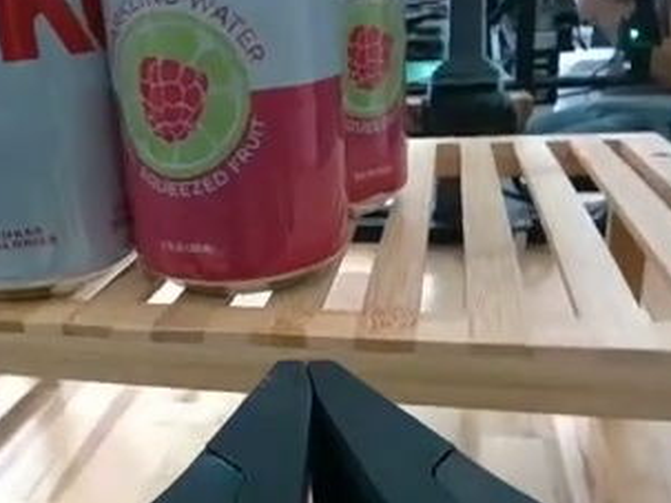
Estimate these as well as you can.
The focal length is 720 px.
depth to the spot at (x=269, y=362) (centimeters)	18.5
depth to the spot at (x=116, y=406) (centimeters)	46.6
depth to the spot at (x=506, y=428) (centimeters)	43.7
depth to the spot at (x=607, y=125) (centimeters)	195.9
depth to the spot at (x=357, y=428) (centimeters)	8.1
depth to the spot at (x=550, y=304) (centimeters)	19.4
